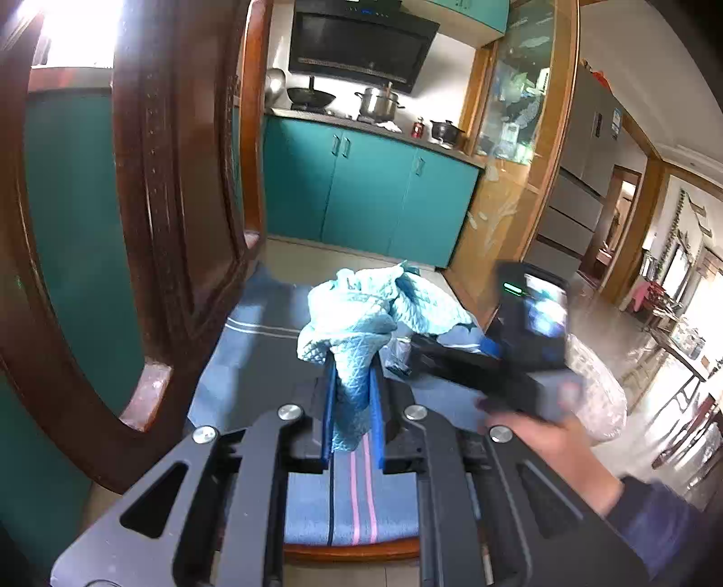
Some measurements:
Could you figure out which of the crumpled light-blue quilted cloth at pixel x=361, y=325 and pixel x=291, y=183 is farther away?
pixel x=291, y=183
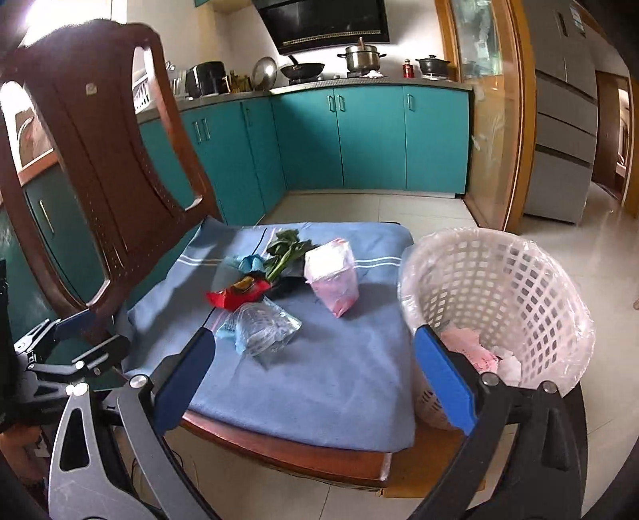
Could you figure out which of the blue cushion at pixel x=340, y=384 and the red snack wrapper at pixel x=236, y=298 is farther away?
the red snack wrapper
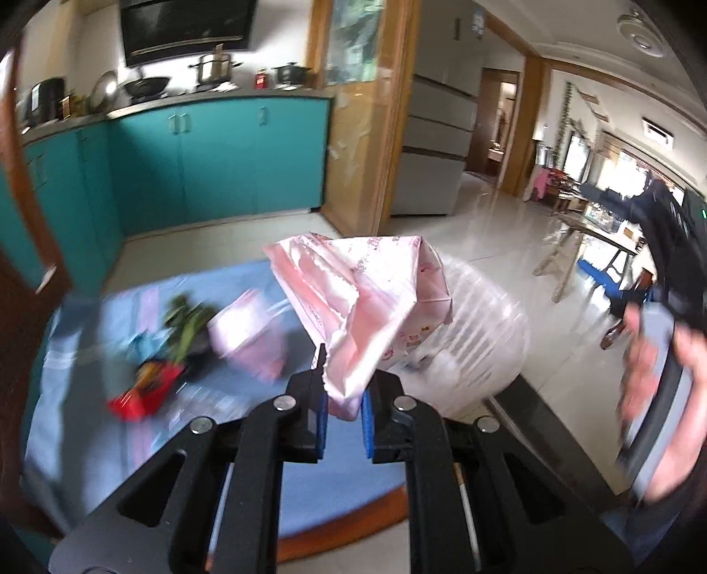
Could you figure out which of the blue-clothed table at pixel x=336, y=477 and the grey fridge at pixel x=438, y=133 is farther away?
the grey fridge
